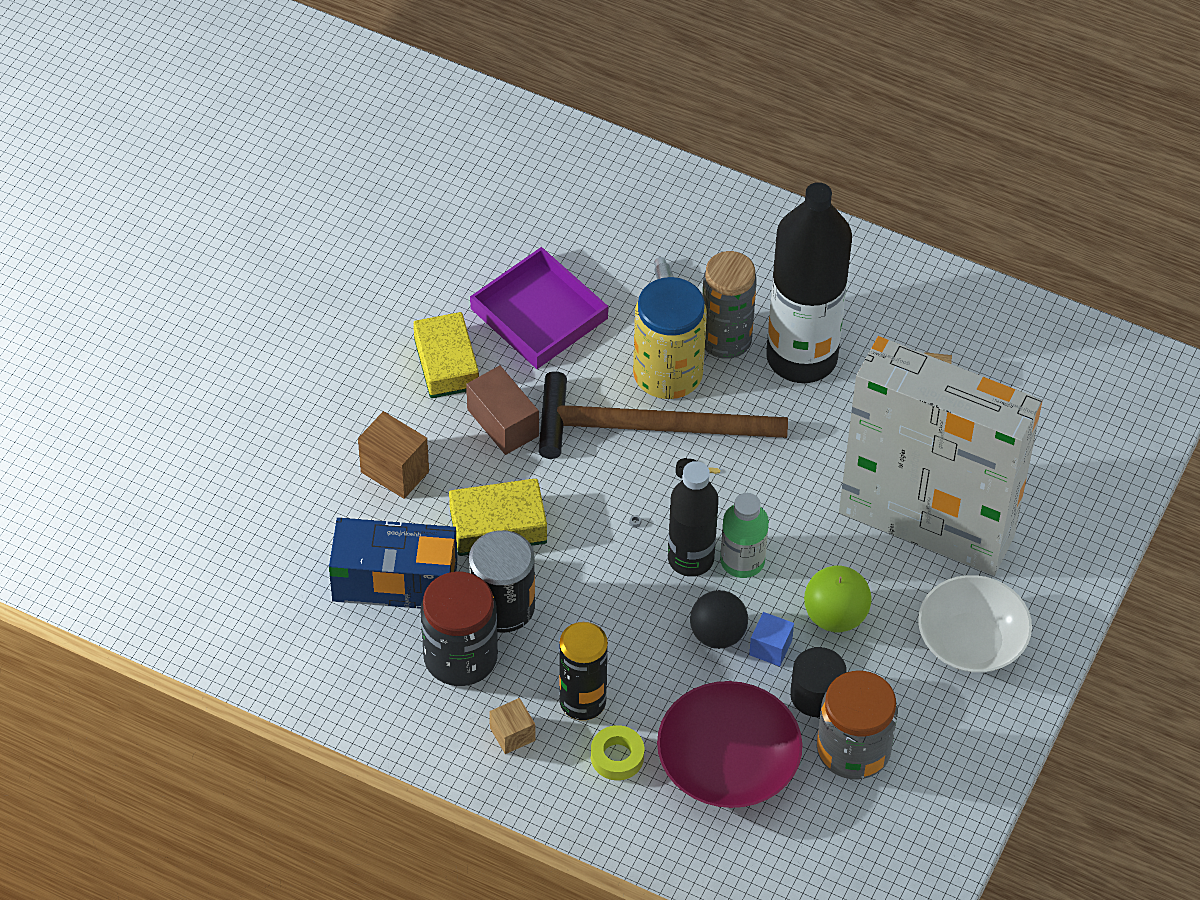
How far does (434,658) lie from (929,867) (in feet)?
1.966

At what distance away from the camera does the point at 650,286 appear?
3930mm

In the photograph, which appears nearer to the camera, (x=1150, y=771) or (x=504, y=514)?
(x=504, y=514)

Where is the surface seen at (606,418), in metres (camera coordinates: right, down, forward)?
(0.008, -0.038, 3.967)

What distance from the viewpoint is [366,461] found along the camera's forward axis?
12.850ft

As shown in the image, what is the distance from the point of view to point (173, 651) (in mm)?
3802

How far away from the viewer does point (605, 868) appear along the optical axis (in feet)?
11.974

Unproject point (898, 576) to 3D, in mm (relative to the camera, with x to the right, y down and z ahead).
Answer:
(348, 147, 3871)

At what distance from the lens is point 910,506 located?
3.841m

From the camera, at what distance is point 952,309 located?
4094 millimetres

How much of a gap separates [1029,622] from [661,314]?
1.839 feet

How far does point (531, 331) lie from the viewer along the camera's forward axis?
4.064 m

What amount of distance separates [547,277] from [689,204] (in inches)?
8.44

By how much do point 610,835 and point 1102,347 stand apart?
90.5 centimetres

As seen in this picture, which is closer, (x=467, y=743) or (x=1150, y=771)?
(x=467, y=743)

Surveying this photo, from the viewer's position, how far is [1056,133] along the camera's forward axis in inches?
208.75

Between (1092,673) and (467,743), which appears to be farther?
(1092,673)
